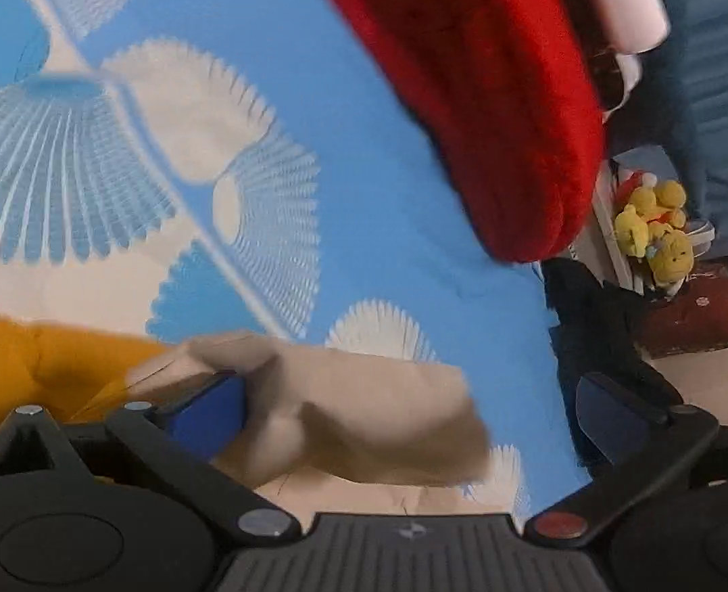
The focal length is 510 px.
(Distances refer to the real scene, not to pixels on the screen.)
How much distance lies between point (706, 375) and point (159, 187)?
1784 millimetres

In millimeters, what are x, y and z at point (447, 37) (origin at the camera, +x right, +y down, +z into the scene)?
(101, -330, 577)

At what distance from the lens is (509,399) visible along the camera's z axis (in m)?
0.780

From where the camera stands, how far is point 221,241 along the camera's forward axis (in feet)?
1.242

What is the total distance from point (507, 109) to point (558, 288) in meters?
0.572

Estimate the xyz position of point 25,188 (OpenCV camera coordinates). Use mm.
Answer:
(-208, -59, 249)

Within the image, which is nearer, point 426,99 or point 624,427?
point 624,427

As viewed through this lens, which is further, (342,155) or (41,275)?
(342,155)

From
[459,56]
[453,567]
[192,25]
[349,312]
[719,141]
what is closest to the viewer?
[453,567]

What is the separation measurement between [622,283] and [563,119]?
88.6 centimetres

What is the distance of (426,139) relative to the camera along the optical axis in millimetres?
713

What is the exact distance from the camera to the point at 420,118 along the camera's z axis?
68.8 centimetres

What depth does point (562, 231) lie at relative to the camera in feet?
2.443

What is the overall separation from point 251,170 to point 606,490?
399 millimetres

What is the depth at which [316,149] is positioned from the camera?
0.497 metres

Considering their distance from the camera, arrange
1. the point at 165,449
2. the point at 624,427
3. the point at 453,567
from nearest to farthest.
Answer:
the point at 453,567 → the point at 165,449 → the point at 624,427

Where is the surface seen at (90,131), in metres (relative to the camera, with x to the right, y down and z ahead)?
(-0.189, -0.106, 0.291)

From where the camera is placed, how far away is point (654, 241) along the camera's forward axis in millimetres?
1352

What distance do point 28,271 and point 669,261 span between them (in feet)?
5.178

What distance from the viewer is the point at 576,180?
25.98 inches

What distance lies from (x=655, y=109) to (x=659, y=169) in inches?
43.69

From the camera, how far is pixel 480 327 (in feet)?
2.433

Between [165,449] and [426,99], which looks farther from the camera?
[426,99]
